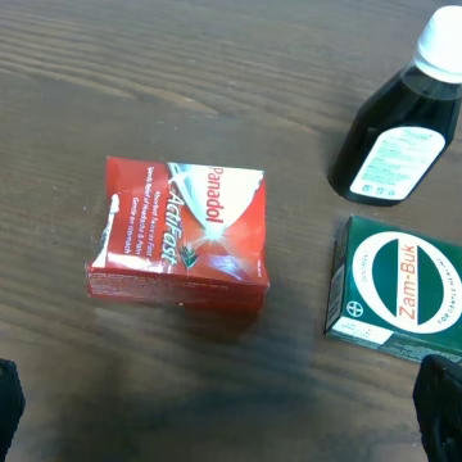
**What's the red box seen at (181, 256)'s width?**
Roughly 0.075 m.

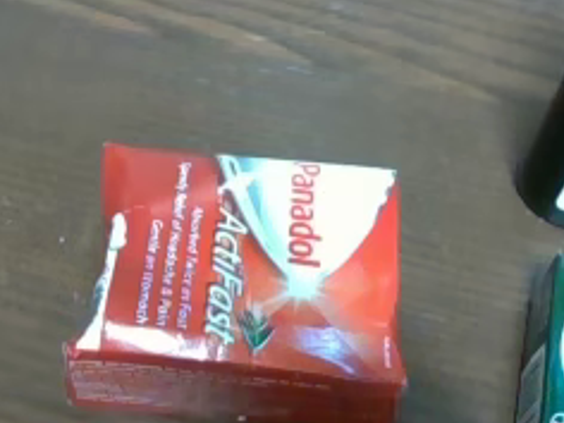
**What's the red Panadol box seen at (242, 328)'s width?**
Roughly 0.076 m.

